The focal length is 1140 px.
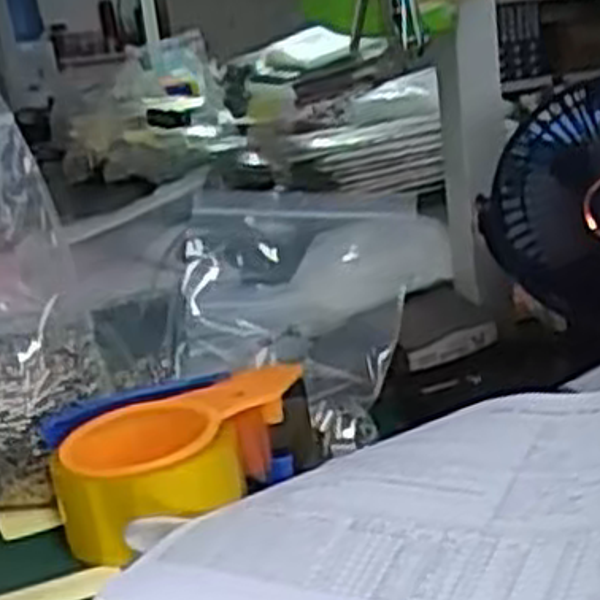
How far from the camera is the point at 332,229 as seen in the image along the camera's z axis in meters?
0.755

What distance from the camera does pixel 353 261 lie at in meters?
0.750

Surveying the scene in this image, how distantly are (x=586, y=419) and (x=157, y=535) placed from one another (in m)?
0.212

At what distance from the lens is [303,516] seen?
526 mm

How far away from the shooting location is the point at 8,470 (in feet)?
2.046

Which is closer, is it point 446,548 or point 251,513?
point 446,548

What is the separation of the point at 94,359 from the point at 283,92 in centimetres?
130.9

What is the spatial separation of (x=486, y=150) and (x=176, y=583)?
382 millimetres

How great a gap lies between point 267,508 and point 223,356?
0.204 m

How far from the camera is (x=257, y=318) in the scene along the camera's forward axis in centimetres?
74.5

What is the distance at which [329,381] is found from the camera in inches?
26.80

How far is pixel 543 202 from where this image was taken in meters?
0.679

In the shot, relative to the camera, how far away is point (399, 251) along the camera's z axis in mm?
756

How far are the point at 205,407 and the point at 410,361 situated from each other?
0.155 meters

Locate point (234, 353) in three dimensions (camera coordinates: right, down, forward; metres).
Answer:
(-0.041, 0.034, 0.731)

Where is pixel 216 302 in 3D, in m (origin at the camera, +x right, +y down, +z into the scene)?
(-0.053, 0.002, 0.755)

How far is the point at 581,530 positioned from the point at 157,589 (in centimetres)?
18.1

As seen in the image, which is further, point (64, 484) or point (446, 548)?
point (64, 484)

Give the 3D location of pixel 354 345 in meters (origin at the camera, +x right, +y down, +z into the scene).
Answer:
(0.037, 0.030, 0.760)

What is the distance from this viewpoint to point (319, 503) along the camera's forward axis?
53.1 centimetres
